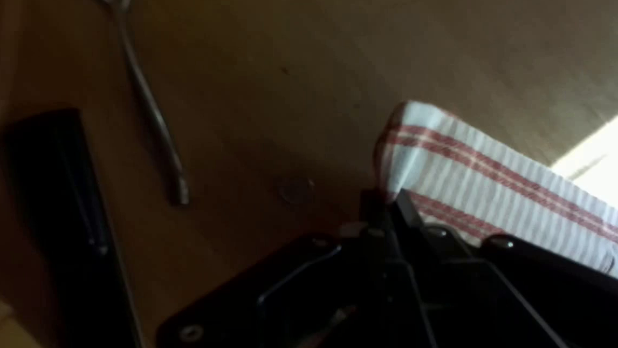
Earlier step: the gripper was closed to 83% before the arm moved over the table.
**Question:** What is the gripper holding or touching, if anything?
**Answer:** The gripper is holding a corner of a white cloth with red and grey stripes.

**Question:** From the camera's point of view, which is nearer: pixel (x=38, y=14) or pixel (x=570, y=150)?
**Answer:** Pixel (x=570, y=150)

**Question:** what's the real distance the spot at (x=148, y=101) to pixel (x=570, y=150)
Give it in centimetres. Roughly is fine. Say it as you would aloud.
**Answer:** Twenty-nine centimetres

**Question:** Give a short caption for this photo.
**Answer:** Gripper holding a striped cloth

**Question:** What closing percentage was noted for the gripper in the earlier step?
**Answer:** 83%

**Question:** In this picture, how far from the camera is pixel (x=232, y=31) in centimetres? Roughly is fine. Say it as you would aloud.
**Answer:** Twenty-eight centimetres

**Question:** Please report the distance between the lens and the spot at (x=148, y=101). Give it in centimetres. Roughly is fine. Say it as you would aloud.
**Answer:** Twenty-nine centimetres

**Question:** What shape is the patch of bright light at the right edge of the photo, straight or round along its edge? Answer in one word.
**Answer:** Straight

